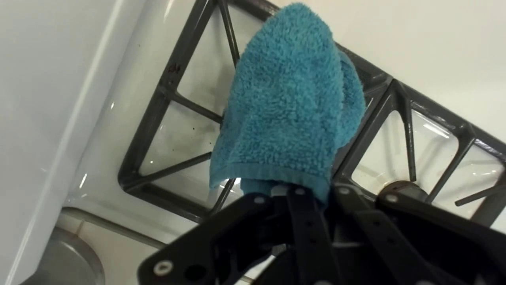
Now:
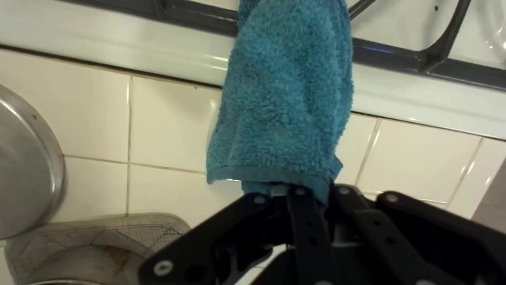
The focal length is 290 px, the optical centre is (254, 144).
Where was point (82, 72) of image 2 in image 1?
[139, 247]
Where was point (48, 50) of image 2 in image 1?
[121, 227]
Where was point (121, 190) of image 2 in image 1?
out of view
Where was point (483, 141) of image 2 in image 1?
out of view
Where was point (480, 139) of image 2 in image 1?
out of view
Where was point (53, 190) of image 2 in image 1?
out of view
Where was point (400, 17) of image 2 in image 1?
hidden
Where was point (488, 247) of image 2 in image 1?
on the gripper
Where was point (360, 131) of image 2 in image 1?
out of view
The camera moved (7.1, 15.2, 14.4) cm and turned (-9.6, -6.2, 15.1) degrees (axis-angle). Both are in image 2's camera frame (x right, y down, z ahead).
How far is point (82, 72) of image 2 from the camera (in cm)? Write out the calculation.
In image 1: (139, 247)
Lens distortion: small
With the camera's turn undone = (139, 247) rotated by (9.6, 6.2, -15.1) degrees = (200, 213)
Disparity in y = 213 - 72 = 141 px
Pixels from centre = 213 - 144 = 69 px
Depth = (focal length * move down - pixels from centre * move ahead) / disparity = (290 * 15.2 - 69 * 14.4) / 141 = (4408 - 993.6) / 141 = 3414.4 / 141 = 24.2 cm
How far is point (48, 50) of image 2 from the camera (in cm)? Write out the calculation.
In image 1: (121, 227)
Lens distortion: small
With the camera's turn undone = (121, 227) rotated by (9.6, 6.2, -15.1) degrees = (179, 200)
Disparity in y = 200 - 50 = 150 px
Pixels from centre = 200 - 144 = 56 px
Depth = (focal length * move down - pixels from centre * move ahead) / disparity = (290 * 15.2 - 56 * 14.4) / 150 = (4408 - 806.4) / 150 = 3601.6 / 150 = 24.0 cm
